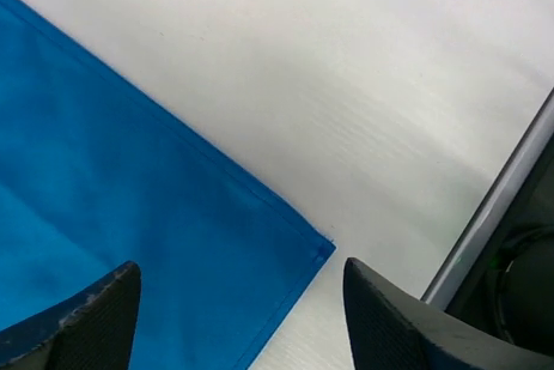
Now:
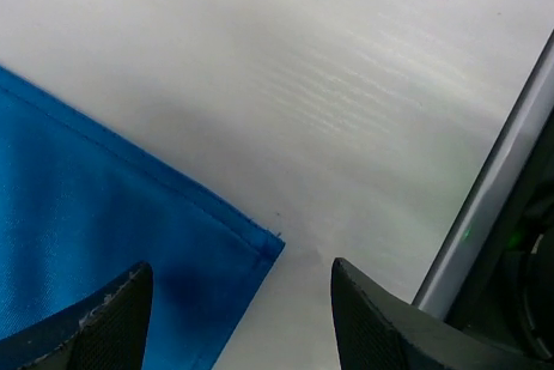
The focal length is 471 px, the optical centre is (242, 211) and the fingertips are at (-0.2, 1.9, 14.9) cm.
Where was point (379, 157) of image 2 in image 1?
[405, 194]
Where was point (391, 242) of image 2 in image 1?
[409, 255]
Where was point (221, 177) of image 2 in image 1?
[297, 195]
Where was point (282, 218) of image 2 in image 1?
[335, 229]
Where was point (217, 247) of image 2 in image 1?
[288, 244]
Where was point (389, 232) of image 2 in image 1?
[408, 248]
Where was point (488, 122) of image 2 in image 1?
[482, 179]
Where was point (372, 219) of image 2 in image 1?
[397, 237]
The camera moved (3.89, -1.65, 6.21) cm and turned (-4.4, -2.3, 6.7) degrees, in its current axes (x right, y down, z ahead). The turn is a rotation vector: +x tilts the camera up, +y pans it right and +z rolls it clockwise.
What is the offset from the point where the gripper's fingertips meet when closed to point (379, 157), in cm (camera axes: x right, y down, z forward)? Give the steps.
Same point in image 1: (405, 194)
Lens distortion: small
Without the rotation = (405, 194) rotated by (4.4, 2.3, -6.7) degrees = (422, 137)
Disparity in x = 422 - 379 = 43 px
Pixels from centre = 422 - 242 = 180 px
Depth = (focal length × move right - pixels from centre × move ahead) / disparity = (471 × 3.89 - 180 × 6.21) / 43 = (1832.19 - 1117.8) / 43 = 714.39 / 43 = 16.6 cm
Right of the camera = (x - centre x) × depth / focal length = (379 - 242) × 16.6 / 471 = 4.8 cm
Down from the camera = (y - centre y) × depth / focal length = (157 - 211) × 16.6 / 471 = -1.9 cm
Offset = (right, down, depth) - fingertips = (4.8, -1.9, 16.6) - (-0.2, 1.9, 14.9) = (5.0, -3.8, 1.7) cm
Between the fingers? no
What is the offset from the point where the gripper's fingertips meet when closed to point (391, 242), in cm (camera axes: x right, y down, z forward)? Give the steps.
Same point in image 1: (409, 255)
Lens distortion: small
Without the rotation = (409, 255) rotated by (4.4, 2.3, -6.7) degrees = (432, 198)
Disparity in y = 198 - 242 = -44 px
Pixels from centre = 198 - 211 = -13 px
Depth = (focal length × move down - pixels from centre × move ahead) / disparity = (471 × (-1.65) - (-13) × 6.21) / (-44) = (-777.15 - (-80.73)) / (-44) = -696.42 / (-44) = 15.8 cm
Right of the camera = (x - centre x) × depth / focal length = (391 - 242) × 15.8 / 471 = 5.0 cm
Down from the camera = (y - centre y) × depth / focal length = (242 - 211) × 15.8 / 471 = 1.0 cm
Offset = (right, down, depth) - fingertips = (5.0, 1.0, 15.8) - (-0.2, 1.9, 14.9) = (5.2, -0.9, 0.9) cm
Between the fingers? no
